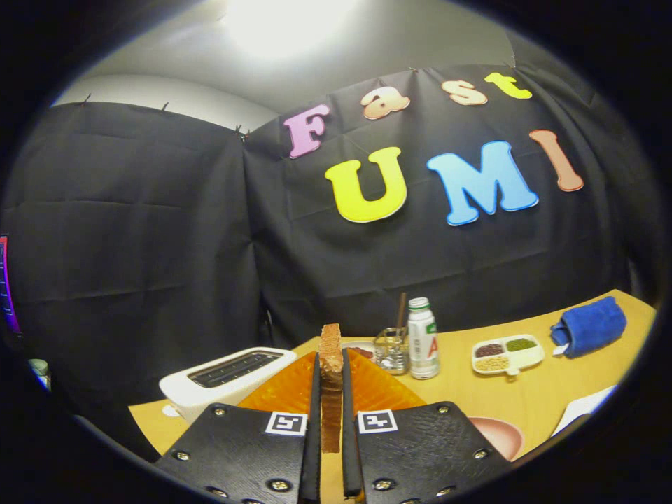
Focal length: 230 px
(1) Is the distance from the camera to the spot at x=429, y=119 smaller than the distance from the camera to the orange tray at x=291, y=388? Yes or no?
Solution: No
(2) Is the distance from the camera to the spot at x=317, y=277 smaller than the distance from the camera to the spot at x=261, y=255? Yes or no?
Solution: Yes
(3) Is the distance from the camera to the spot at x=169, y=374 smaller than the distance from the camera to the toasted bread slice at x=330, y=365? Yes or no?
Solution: No
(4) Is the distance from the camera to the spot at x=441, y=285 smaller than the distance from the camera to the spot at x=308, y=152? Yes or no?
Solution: Yes
